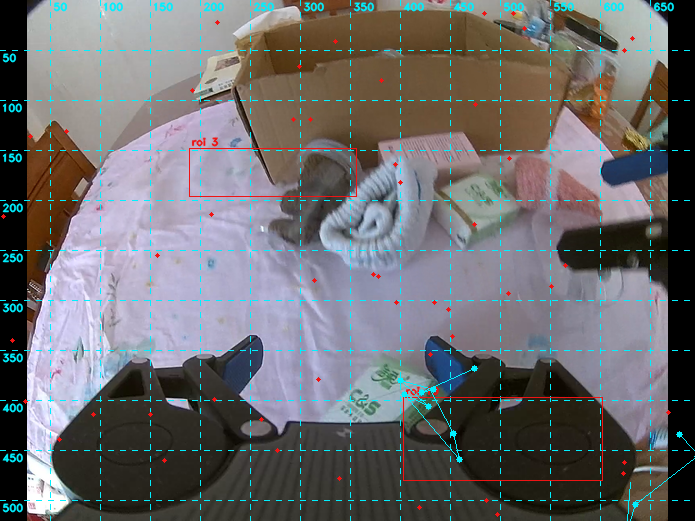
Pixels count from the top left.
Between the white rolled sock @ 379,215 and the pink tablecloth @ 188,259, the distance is 17.2 cm.
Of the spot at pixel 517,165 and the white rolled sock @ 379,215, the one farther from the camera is the spot at pixel 517,165.
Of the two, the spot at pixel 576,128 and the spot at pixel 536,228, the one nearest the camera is the spot at pixel 536,228.
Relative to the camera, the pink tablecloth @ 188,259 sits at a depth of 23.4 cm.
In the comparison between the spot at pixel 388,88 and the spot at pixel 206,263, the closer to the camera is the spot at pixel 388,88.
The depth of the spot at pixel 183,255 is 23.7 cm.
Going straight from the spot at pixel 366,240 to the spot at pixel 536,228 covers 15.2 cm.
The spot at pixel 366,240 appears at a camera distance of 16.3 cm.
